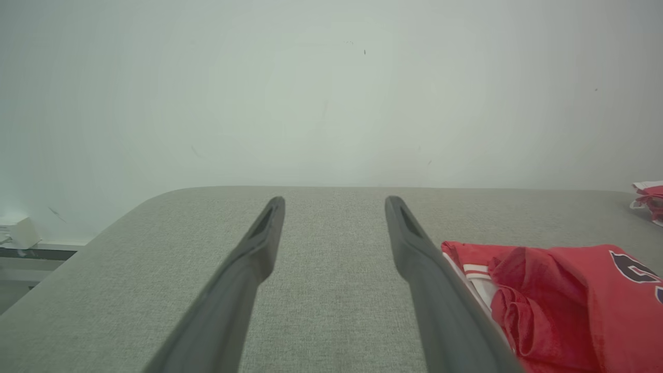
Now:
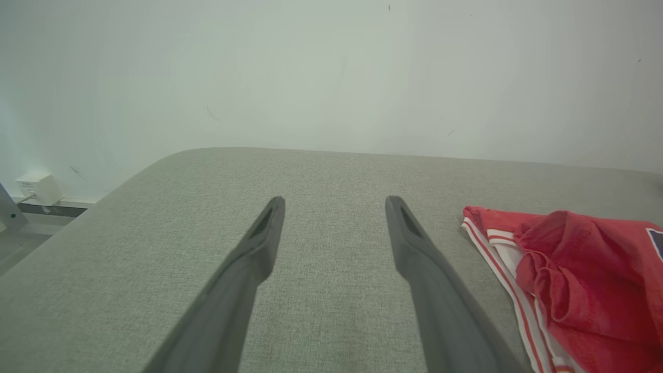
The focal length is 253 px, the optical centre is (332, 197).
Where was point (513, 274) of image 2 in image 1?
[488, 308]
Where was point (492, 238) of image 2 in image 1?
[468, 273]
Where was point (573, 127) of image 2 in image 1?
[540, 153]
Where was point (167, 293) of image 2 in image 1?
[152, 349]
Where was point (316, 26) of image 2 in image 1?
[296, 70]
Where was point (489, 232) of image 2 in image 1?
[465, 267]
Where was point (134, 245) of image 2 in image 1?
[118, 298]
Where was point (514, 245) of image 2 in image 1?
[488, 279]
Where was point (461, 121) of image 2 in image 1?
[436, 152]
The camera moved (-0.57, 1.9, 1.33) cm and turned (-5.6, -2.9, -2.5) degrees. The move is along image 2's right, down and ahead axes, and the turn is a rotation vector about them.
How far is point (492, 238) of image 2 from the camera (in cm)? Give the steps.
Match in image 1: (468, 273)
Lens distortion: small
Corrected for the turn = (468, 273) rotated by (5.6, 2.9, 2.5) degrees = (478, 255)
Parallax in y = 255 - 238 = 17 px
Pixels from centre = 255 - 197 = 58 px
Depth = (focal length * move down - pixels from centre * move ahead) / parallax = (253 * 1.9 - 58 * 1.33) / 17 = (480.7 - 77.14) / 17 = 403.56 / 17 = 23.7 cm
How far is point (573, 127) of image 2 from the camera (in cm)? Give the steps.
Match in image 1: (540, 153)
Lens distortion: too large to triangulate
Depth by eye ~ 58.7 cm
